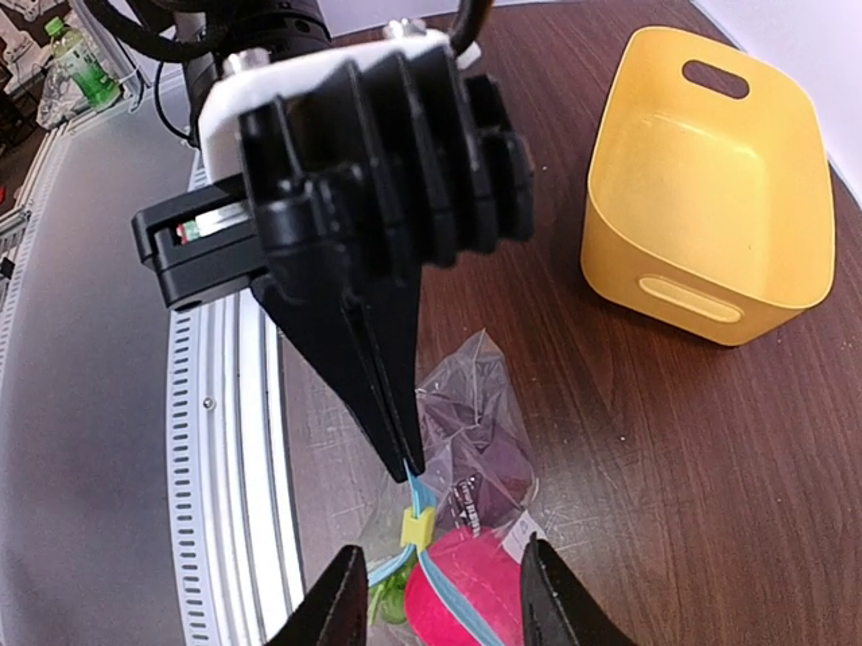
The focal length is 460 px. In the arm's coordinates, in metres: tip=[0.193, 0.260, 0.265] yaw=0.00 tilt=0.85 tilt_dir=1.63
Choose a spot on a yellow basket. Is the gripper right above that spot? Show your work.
Yellow basket: pixel (710, 221)
Spot straight below the gripper: (470, 532)
Gap right in the picture ≈ 0.260 m
Gap up in the picture ≈ 0.268 m
Picture right, in the arm's axes = (cos(yaw), sin(yaw)) = (cos(0.00), sin(0.00)) = (1.000, 0.000)
Picture up, in the arm's axes = (-sin(yaw), cos(yaw)) = (0.000, 1.000)
Move = gap right × picture right + gap up × picture up = 0.260 × (1.000, 0.000) + 0.268 × (0.000, 1.000) = (0.260, 0.268) m
Goal = tip + move = (0.193, 0.260) + (0.260, 0.268) = (0.453, 0.528) m
Distance to move = √(0.260² + 0.268²) = 0.373 m
Lined up (within 0.02 m)? 0.373 ≥ 0.02, so no
